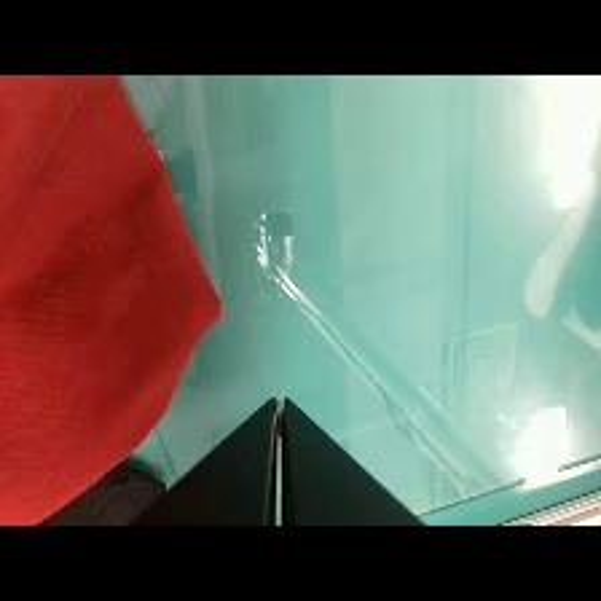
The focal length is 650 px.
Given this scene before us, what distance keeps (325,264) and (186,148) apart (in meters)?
0.08

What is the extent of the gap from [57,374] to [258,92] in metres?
0.14

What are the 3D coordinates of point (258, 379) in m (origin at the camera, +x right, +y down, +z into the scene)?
(-0.010, 0.033, 0.312)

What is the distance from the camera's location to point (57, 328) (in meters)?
0.24

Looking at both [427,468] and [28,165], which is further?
[427,468]

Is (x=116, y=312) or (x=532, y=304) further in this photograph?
(x=532, y=304)

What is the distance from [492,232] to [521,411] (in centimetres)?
11.6

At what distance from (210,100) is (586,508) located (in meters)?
0.35

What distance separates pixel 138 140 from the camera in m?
0.24

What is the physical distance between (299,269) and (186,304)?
0.06 m

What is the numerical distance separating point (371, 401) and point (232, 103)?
166mm

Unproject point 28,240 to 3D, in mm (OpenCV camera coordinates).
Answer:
(-91, -26, 232)

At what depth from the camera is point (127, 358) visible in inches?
10.13

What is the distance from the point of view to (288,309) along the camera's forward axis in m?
0.30

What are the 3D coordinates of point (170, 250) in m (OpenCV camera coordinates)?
(-0.043, -0.024, 0.255)

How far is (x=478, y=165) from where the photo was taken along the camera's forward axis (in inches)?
11.88

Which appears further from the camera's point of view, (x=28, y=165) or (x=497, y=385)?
(x=497, y=385)

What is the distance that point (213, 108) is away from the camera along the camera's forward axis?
0.845 feet

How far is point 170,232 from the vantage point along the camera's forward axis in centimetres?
25.3

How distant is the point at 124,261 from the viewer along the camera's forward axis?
0.810 feet

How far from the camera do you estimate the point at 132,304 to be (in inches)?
9.94
